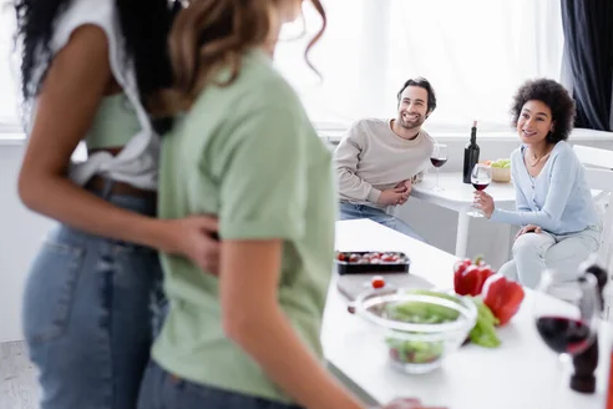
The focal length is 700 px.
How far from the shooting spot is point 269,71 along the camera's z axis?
721 millimetres

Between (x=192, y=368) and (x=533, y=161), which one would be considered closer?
(x=192, y=368)

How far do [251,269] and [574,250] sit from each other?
249 cm

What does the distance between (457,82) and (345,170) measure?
1.18 meters

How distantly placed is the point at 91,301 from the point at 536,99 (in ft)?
8.33

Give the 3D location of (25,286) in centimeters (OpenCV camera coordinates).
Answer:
(-38, 11, 96)

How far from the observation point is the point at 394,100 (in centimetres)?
394

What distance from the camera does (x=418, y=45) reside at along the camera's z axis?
390cm

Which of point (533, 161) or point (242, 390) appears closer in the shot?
point (242, 390)

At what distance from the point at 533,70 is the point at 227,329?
13.0ft

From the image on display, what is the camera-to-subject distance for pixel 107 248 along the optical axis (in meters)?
0.92

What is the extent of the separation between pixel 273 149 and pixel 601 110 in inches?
169

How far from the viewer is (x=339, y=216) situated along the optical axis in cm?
324

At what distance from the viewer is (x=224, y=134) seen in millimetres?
707

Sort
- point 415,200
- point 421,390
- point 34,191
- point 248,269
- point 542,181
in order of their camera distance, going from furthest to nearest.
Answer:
1. point 415,200
2. point 542,181
3. point 421,390
4. point 34,191
5. point 248,269

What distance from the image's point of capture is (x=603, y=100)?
14.7 ft

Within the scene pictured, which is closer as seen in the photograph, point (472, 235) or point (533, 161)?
point (533, 161)

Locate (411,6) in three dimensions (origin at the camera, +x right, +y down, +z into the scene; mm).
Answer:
(582, -1091, 3840)

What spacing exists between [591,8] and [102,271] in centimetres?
412

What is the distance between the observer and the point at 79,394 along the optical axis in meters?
0.94

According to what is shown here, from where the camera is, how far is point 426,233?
12.9 feet

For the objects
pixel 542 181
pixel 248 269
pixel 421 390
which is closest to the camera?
pixel 248 269

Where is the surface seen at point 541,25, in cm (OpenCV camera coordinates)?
(144, -109, 423)
